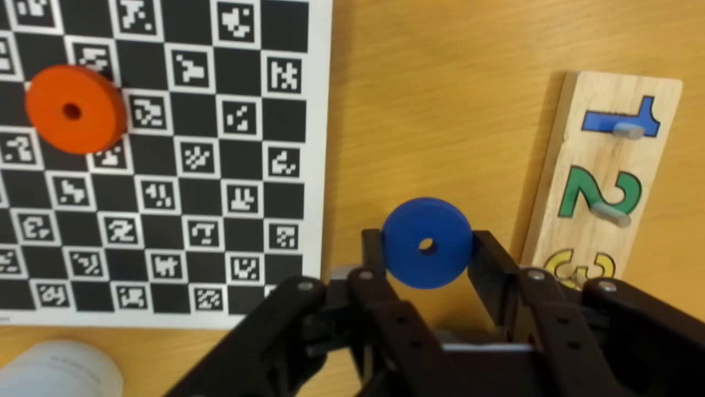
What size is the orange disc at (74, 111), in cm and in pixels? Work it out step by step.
Real size ≈ 3.7 cm
Edges: (61, 150), (90, 70)
Size in the image = √((90 - 61)² + (150 - 70)²) = 85 px
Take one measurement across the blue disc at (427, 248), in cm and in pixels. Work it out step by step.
Real size ≈ 3.8 cm
Edges: (427, 198), (427, 288)
Size in the image = 288 - 198 = 90 px
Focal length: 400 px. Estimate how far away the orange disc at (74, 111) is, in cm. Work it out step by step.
Depth = focal length · real size / size in the image = 400 · 3.7 / 85 = 17.4 cm
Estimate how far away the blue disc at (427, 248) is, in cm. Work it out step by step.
Depth = focal length · real size / size in the image = 400 · 3.8 / 90 = 16.9 cm
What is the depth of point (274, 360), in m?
0.093
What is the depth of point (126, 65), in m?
0.173
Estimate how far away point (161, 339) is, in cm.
23.5
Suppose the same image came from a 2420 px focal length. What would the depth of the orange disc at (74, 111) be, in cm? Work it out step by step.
Depth = focal length · real size / size in the image = 2420 · 3.7 / 85 = 105.3 cm
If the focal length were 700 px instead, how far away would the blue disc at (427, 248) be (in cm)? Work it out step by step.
Depth = focal length · real size / size in the image = 700 · 3.8 / 90 = 29.6 cm
